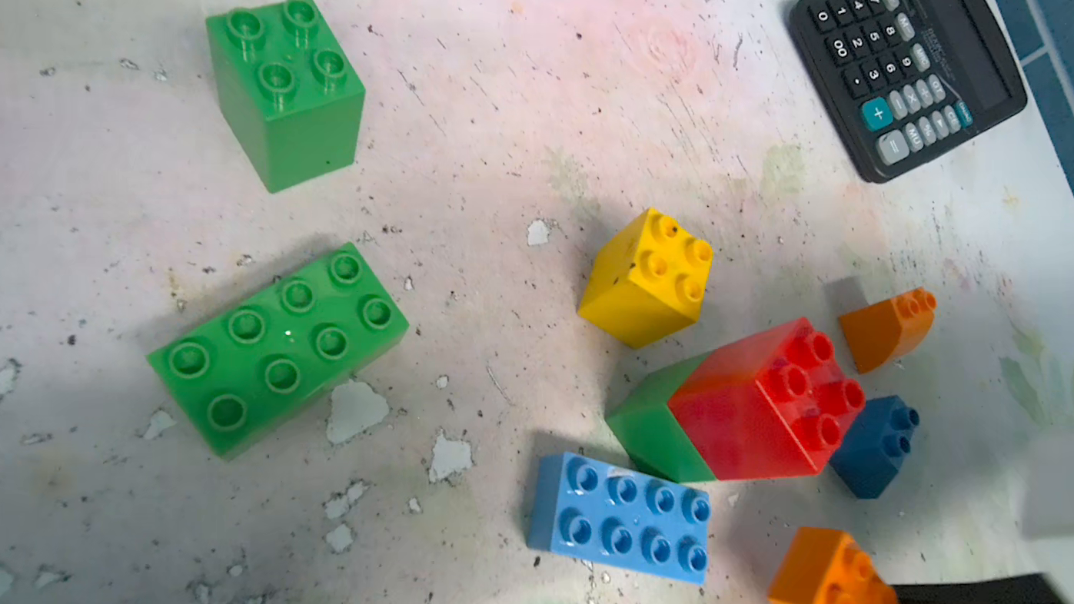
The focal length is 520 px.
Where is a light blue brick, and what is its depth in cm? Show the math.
Location: (624, 517)
Endpoints: (534, 497), (707, 536)
Span in the image = sqrt((707 - 534)^2 + (536 - 497)^2) = 177 px
Actual span ≈ 6.6 cm
Distance from the camera = focal length * actual span / span in the image = 520 * 6.6 / 177 = 19.4 cm
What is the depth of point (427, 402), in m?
0.180
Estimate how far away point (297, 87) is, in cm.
14.6
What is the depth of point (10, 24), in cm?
15.6
